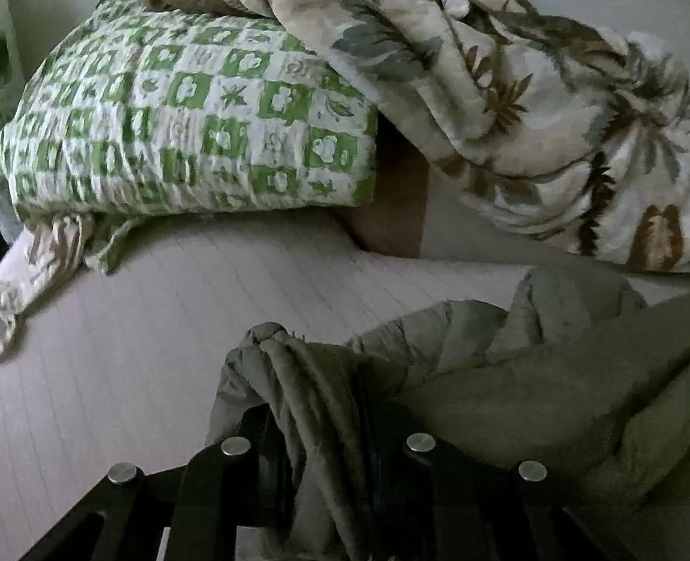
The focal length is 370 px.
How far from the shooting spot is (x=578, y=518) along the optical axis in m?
0.050

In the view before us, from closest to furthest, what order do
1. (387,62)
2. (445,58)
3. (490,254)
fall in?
(387,62), (445,58), (490,254)

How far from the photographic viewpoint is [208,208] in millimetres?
369

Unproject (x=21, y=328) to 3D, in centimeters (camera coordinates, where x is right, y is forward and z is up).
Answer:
(-37.6, 30.5, -5.7)

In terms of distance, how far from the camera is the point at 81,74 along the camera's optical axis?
295 mm

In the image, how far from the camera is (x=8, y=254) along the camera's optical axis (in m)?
0.386

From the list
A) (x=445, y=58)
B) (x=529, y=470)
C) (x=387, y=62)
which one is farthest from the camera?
(x=445, y=58)

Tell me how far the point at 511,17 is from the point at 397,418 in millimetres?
552

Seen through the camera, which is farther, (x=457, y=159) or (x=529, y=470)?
(x=457, y=159)

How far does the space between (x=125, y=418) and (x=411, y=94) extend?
0.391 m

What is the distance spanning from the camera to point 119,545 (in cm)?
4.2

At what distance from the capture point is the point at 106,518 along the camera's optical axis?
0.048m

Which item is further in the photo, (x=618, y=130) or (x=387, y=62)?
(x=618, y=130)

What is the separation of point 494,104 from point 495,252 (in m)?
0.188

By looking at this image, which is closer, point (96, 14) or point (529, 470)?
point (529, 470)

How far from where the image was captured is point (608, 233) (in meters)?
0.411

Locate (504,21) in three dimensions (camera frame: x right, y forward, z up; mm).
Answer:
(237, 398, 369)

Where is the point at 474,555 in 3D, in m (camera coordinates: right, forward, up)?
(0.022, 0.046, -0.045)

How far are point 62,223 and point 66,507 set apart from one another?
0.323 metres

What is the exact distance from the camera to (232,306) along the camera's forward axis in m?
0.358

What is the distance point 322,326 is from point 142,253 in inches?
9.21

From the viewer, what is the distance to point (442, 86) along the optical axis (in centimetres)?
33.4
